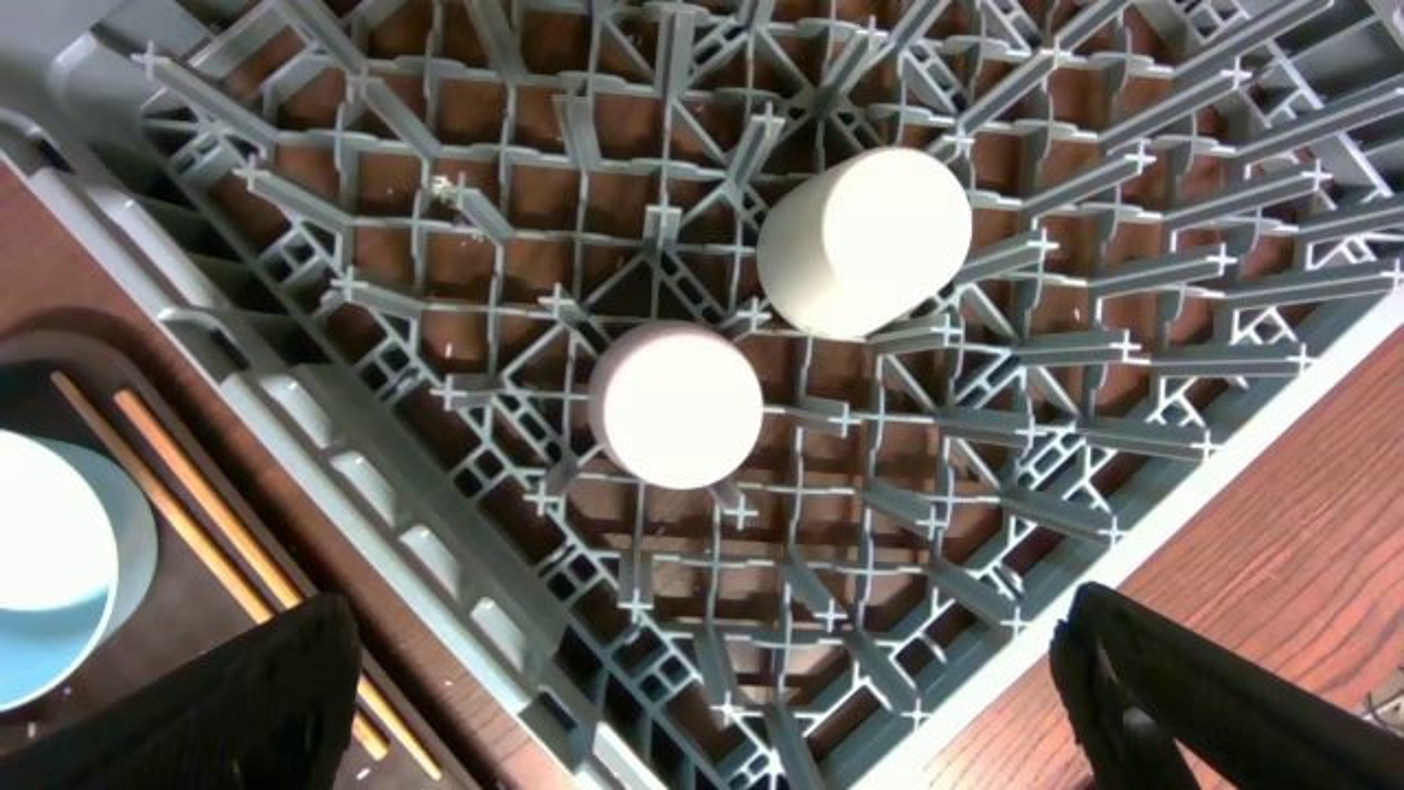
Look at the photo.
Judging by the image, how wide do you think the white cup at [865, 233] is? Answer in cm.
My estimate is 6.1 centimeters.

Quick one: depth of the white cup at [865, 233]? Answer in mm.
Close to 258 millimeters.

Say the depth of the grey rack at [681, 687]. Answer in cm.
About 35.1 centimeters.

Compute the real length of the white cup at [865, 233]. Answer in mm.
90 millimeters, roughly.

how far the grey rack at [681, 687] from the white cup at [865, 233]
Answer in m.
Looks like 0.234 meters.

